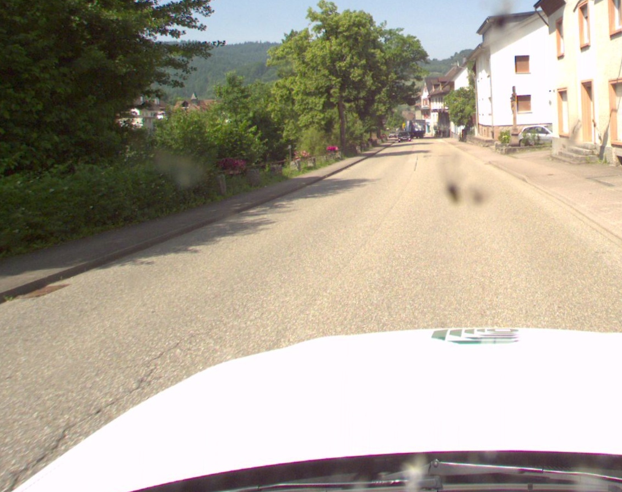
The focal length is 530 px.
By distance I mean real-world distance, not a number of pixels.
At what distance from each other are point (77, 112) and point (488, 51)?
32237mm

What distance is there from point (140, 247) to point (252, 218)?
2.78 meters

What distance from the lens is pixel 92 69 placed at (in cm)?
1243

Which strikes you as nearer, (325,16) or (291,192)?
(291,192)

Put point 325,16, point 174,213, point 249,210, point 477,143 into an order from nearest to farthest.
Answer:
point 174,213 → point 249,210 → point 325,16 → point 477,143

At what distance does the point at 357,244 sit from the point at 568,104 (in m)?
17.7

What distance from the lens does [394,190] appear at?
14.3m

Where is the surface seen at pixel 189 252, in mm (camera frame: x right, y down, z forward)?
(-1622, 27, 8782)

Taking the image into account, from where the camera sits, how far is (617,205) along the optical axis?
28.9 feet

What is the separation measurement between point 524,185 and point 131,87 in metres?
9.92

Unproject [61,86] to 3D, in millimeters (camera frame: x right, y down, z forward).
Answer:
(-4572, -3094, 11639)

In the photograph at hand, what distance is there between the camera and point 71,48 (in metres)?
12.4

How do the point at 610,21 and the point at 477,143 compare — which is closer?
the point at 610,21

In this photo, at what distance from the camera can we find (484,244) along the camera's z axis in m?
6.82

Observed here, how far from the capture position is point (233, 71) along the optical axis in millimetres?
52290

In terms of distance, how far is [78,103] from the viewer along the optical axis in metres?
12.8

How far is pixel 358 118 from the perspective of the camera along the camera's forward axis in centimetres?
4556

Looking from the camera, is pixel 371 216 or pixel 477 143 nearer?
pixel 371 216

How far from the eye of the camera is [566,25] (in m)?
19.9

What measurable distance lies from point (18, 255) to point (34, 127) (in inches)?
160

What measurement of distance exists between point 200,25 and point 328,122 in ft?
82.4

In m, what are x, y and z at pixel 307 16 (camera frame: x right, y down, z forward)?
(-0.35, -14.17, 33.48)

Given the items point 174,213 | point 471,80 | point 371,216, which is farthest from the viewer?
point 471,80
